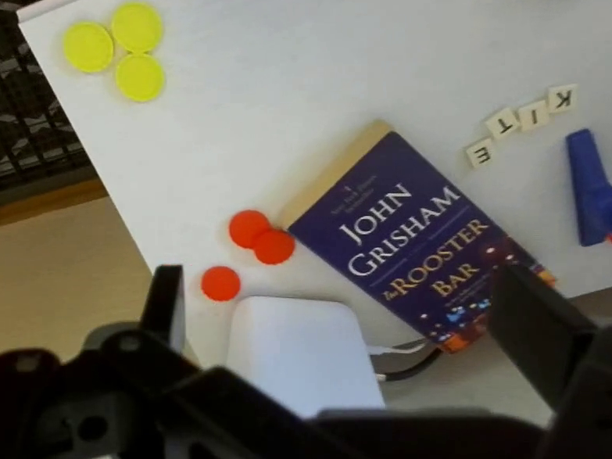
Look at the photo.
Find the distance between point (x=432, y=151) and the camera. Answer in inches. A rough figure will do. Around 17 inches.
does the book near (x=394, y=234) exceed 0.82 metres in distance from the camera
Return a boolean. False
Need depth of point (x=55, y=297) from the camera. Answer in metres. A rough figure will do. Around 0.91 metres.
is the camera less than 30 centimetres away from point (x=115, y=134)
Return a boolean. False
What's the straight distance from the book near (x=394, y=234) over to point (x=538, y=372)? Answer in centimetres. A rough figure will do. Around 28 centimetres.
